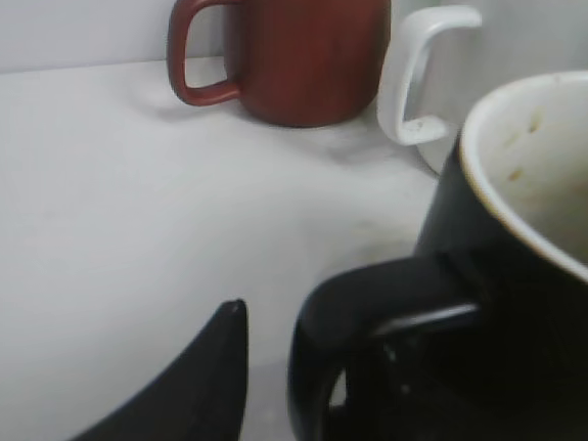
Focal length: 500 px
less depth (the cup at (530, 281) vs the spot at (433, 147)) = The cup at (530, 281).
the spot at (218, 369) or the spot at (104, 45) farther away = The spot at (104, 45).
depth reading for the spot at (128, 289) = 0.18 m.
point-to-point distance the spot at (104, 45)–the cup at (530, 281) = 0.31 m.
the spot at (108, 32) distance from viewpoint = 0.32 m.
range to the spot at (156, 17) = 0.32 m.
